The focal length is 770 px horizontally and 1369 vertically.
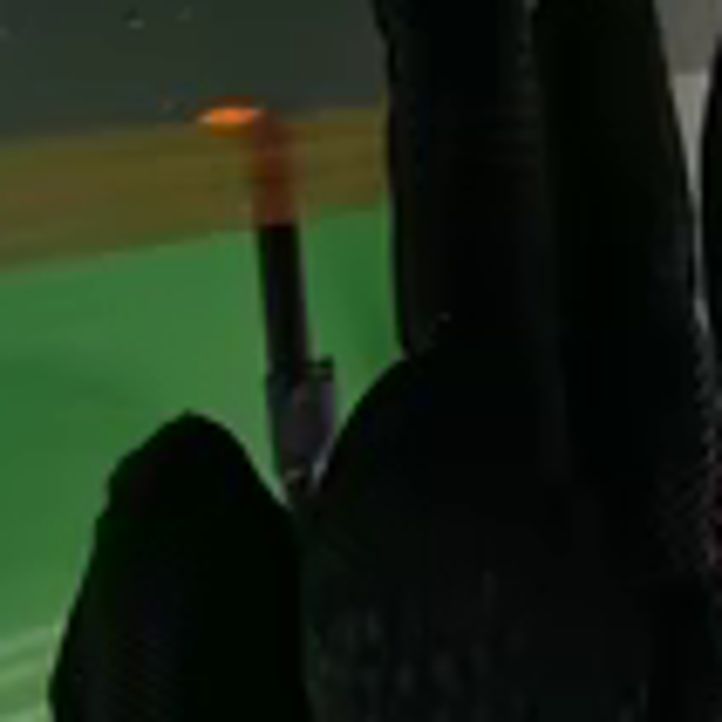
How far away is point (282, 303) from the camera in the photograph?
1.313ft

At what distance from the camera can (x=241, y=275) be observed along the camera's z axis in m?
1.323

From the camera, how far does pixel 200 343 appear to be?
1284mm

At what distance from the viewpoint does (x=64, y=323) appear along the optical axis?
1190 mm

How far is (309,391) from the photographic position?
0.398 m

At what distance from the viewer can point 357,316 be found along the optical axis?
137.0 cm

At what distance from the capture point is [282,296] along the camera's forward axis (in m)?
0.400

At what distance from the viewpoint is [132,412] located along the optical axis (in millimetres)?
1227

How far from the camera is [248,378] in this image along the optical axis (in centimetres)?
131.7
